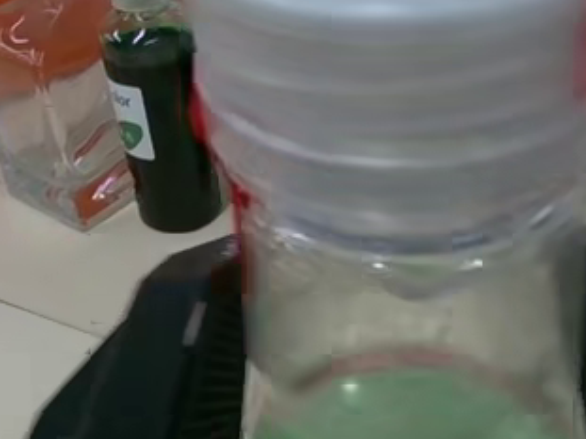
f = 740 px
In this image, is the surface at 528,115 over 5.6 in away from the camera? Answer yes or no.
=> No
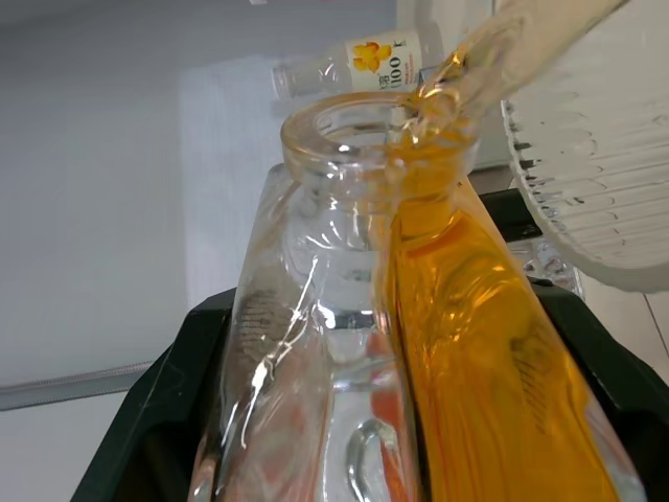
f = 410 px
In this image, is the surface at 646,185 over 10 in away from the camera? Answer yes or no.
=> No
